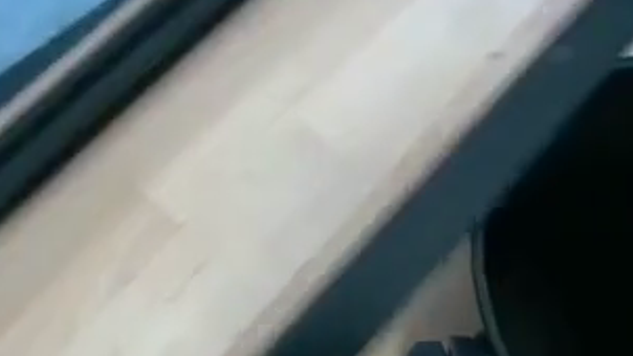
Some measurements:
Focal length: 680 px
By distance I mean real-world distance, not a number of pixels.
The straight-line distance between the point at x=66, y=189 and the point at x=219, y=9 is 10.0 centimetres.
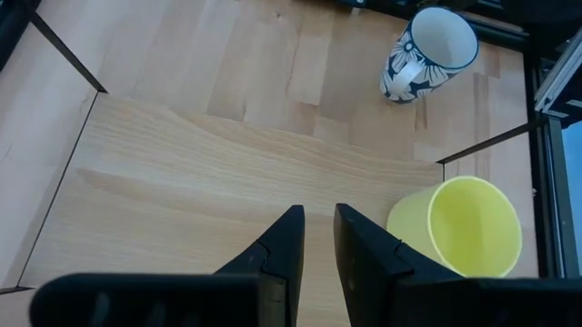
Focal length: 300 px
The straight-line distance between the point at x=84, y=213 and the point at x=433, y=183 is 37.2 centimetres.
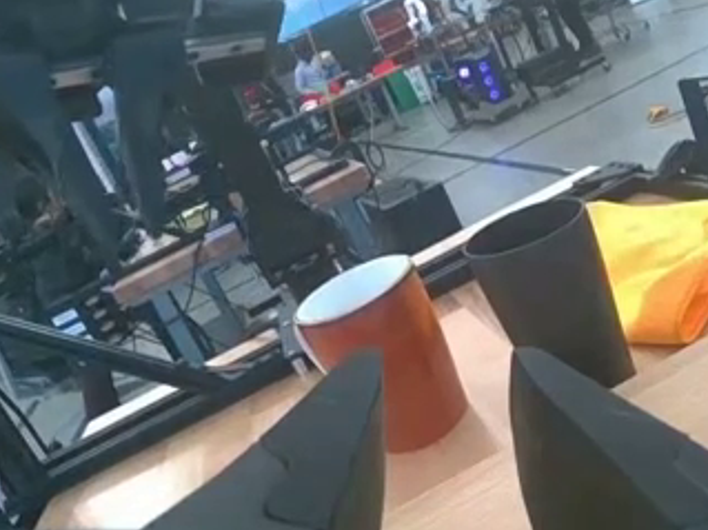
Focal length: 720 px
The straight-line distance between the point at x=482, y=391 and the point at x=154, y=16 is 36.6 centimetres.
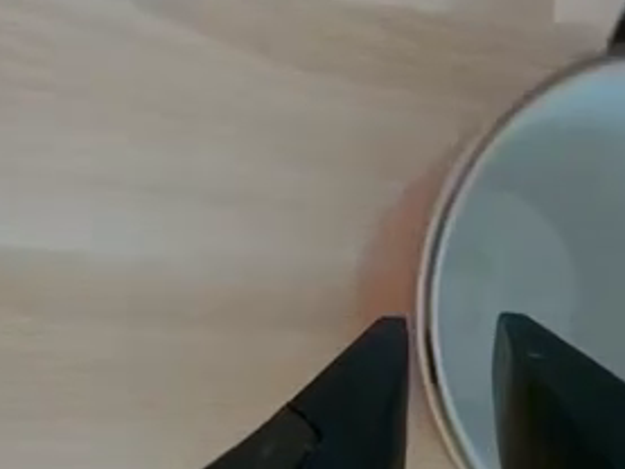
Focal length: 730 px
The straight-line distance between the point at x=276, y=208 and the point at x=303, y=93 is 3.9 centimetres.
